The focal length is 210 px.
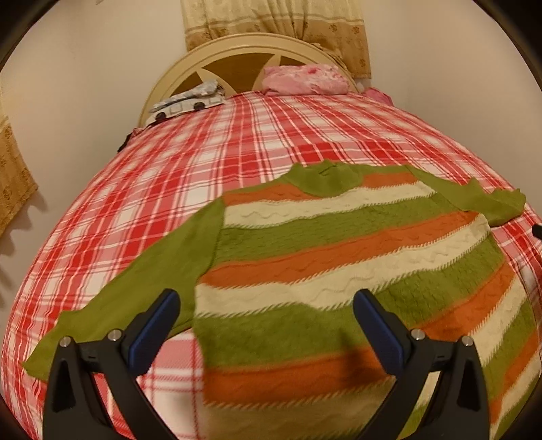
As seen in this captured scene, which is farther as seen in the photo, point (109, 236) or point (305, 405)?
point (109, 236)

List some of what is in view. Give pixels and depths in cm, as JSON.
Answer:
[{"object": "red plaid bedspread", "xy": [209, 162], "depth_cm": 43.8}, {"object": "cream headboard", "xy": [237, 57], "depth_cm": 113.4}, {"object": "small knit sweater", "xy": [338, 257], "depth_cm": 19.8}]

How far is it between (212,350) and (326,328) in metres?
0.095

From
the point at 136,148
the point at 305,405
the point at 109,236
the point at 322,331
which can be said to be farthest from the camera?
the point at 136,148

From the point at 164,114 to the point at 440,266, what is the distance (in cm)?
150.6

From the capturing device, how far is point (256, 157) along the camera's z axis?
1.376 ft

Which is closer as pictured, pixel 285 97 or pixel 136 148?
pixel 136 148

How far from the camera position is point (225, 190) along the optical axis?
0.349 m

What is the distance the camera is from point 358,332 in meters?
0.143

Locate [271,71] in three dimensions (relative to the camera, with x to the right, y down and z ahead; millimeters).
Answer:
(49, -1164, 1164)

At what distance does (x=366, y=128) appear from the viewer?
50.2 cm

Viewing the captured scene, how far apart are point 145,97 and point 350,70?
5.703 ft

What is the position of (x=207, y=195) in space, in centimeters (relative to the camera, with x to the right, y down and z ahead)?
(-10.0, -6.4, 34.6)

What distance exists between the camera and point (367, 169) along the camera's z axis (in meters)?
0.322

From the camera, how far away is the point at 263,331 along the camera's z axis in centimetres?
15.2

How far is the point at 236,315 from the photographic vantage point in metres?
0.162

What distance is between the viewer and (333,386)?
0.115 meters

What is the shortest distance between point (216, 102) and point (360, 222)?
1.304 metres
